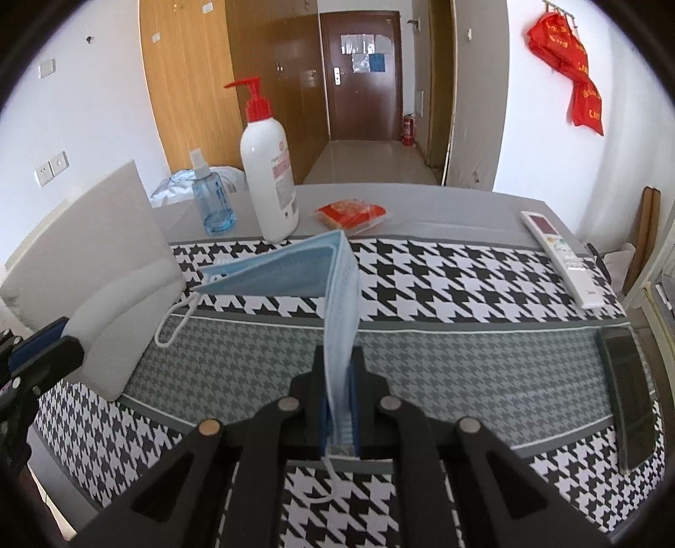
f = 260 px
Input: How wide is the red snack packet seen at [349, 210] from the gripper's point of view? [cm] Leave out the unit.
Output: 7.7
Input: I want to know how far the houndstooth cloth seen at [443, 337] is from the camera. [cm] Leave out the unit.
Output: 20.1
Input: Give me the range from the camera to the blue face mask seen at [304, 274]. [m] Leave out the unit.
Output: 0.128
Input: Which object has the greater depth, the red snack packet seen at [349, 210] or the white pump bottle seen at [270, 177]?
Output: red snack packet
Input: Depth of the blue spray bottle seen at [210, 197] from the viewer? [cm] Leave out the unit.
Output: 30.7
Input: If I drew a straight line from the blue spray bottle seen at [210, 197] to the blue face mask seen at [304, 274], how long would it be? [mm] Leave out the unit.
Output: 265
